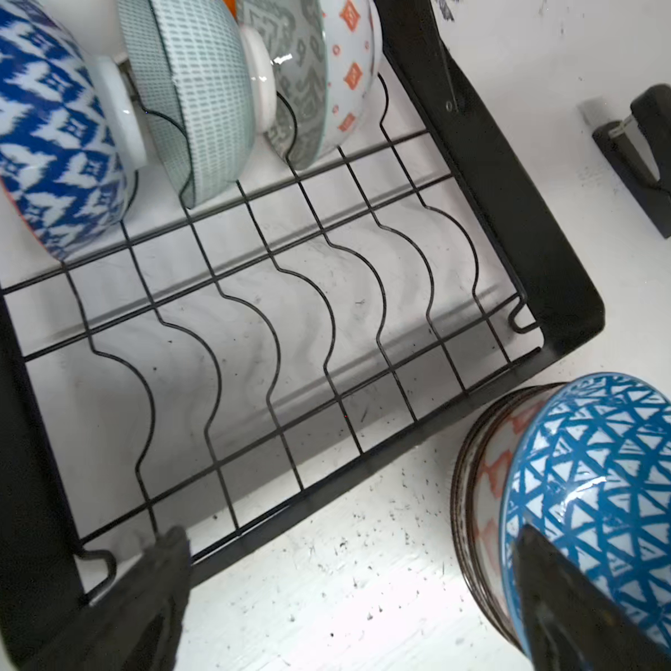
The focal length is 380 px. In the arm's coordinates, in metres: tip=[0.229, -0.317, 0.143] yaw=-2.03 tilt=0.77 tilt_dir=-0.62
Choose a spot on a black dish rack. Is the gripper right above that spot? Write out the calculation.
Black dish rack: at (33, 541)
Going straight down, the gripper lands at: (317, 501)
Offset right in the picture ≈ -0.116 m
Offset up in the picture ≈ -0.011 m
Picture right, in the arm's axes = (cos(yaw), sin(yaw)) = (cos(-2.03), sin(-2.03)) = (-0.443, -0.896)
Picture up, in the arm's axes = (-sin(yaw), cos(yaw)) = (0.896, -0.443)
Move = offset right × picture right + offset up × picture up = -0.116 × (-0.443, -0.896) + (-0.011) × (0.896, -0.443) = (0.042, 0.109) m
Target = tip + move = (0.229, -0.317) + (0.042, 0.109) = (0.271, -0.208) m
Length of the move = √(0.042² + 0.109²) = 0.117 m
Lined up (within 0.02 m)? 0.117 ≥ 0.02, so no
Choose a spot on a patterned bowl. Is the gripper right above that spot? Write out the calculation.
Patterned bowl: at (10, 61)
Going straight down, the gripper lands at: (317, 501)
Offset right in the picture ≈ -0.121 m
Offset up in the picture ≈ 0.150 m
Picture right, in the arm's axes = (cos(yaw), sin(yaw)) = (cos(-2.03), sin(-2.03)) = (-0.443, -0.896)
Picture up, in the arm's axes = (-sin(yaw), cos(yaw)) = (0.896, -0.443)
Move = offset right × picture right + offset up × picture up = -0.121 × (-0.443, -0.896) + 0.150 × (0.896, -0.443) = (0.188, 0.042) m
Target = tip + move = (0.229, -0.317) + (0.188, 0.042) = (0.417, -0.275) m
Length of the move = √(0.188² + 0.042²) = 0.193 m
Lined up (within 0.02 m)? 0.193 ≥ 0.02, so no
